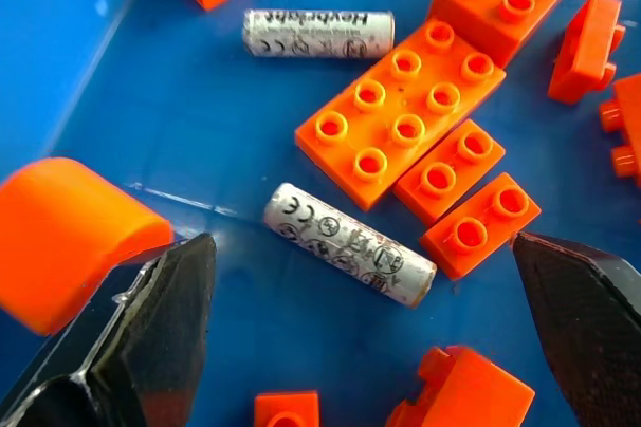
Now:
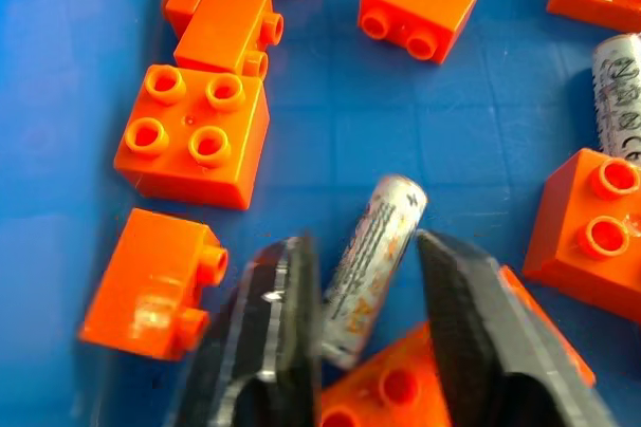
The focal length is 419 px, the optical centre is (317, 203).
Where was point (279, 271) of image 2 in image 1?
on the gripper
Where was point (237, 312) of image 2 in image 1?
on the gripper
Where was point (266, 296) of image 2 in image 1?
on the gripper
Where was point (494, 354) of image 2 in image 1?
on the gripper
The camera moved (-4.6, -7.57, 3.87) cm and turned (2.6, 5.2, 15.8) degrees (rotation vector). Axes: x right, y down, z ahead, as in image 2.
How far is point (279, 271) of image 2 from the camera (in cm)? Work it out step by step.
Match in image 1: it moves with the camera, so can't triangulate
Estimated depth ≈ 7.5 cm
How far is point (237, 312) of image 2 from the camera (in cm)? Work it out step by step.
Match in image 1: it moves with the camera, so can't triangulate
Estimated depth ≈ 6.7 cm
